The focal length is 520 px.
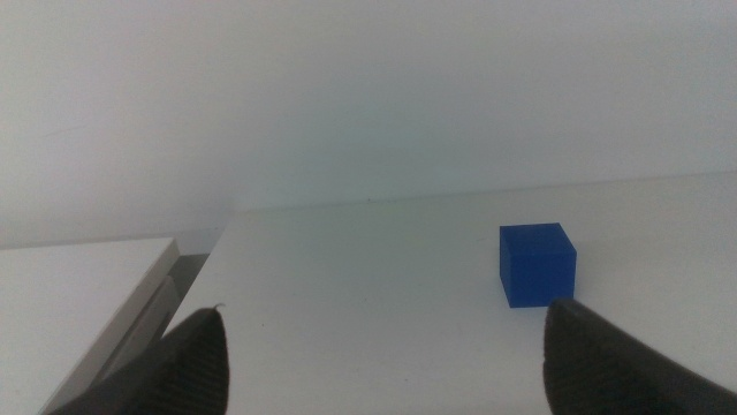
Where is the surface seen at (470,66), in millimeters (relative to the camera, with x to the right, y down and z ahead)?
(111, -154, 569)

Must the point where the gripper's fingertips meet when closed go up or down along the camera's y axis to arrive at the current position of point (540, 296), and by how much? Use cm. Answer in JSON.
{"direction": "down", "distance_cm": 3.9}

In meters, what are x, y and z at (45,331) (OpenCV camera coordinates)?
(-0.284, 0.109, 0.461)

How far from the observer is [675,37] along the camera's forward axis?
0.550m

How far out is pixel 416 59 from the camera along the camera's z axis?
0.568m

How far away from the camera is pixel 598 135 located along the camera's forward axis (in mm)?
599

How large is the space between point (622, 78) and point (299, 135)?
0.363 m

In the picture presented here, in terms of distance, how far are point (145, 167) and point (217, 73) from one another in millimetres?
153

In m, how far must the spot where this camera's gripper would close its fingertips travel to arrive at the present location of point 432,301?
0.331

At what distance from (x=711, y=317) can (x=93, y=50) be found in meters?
0.638

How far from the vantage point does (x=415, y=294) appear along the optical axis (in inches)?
17.91

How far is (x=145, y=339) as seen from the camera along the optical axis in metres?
0.516

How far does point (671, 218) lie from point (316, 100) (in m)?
0.394

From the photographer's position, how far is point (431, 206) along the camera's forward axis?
24.15 inches

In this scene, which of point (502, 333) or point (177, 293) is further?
point (177, 293)

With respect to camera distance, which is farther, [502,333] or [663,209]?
[663,209]

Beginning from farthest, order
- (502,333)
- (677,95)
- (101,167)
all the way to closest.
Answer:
(101,167) → (677,95) → (502,333)

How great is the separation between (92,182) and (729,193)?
0.735 metres

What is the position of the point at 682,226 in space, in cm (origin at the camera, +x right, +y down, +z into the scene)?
(30.8, 1.8, 51.3)

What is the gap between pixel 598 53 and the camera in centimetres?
56.0

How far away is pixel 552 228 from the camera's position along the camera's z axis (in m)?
0.430

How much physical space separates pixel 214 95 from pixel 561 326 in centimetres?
55.0

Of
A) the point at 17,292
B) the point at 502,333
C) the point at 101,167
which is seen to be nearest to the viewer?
the point at 502,333

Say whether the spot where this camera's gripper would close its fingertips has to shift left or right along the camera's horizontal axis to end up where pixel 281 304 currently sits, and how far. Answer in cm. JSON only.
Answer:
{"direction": "left", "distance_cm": 8.1}

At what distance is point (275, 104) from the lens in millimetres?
595

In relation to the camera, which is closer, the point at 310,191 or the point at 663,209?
the point at 663,209

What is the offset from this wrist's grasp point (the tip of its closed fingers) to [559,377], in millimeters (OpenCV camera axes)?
(37, 5, -8)
